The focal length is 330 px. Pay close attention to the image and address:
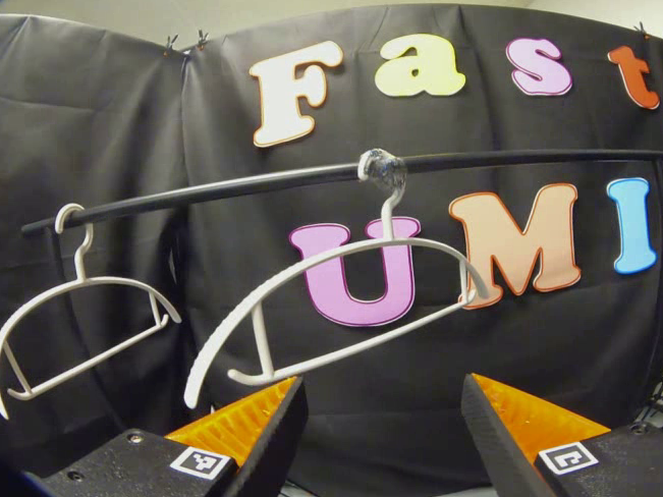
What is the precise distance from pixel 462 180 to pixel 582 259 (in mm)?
377

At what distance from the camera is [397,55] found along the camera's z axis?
27.86 inches

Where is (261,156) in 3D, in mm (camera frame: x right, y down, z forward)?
(-192, -272, 816)

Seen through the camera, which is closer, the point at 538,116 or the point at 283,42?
the point at 538,116

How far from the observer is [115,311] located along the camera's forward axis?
0.63 m

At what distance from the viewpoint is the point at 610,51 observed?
0.55 metres

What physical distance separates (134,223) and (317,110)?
1.900ft

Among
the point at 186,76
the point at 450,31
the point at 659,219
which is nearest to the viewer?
the point at 659,219

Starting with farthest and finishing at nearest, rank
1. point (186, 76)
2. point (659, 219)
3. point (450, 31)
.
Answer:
point (186, 76) > point (450, 31) > point (659, 219)

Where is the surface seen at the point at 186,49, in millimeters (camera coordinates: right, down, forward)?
(-564, -792, 885)

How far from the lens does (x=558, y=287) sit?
630mm

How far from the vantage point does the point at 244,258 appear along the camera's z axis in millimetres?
825

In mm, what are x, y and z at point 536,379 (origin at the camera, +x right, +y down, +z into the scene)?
(509, 396, 654)

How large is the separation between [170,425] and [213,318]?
36.6 centimetres

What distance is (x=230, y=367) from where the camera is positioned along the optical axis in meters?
0.81

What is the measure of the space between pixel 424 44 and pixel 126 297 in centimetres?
105.0

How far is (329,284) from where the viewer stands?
2.568ft

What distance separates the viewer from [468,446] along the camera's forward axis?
71.0 cm

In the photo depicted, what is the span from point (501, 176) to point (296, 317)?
0.63 m

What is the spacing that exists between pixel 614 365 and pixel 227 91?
1399mm

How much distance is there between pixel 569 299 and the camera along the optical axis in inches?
24.74

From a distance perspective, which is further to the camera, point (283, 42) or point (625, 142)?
point (283, 42)
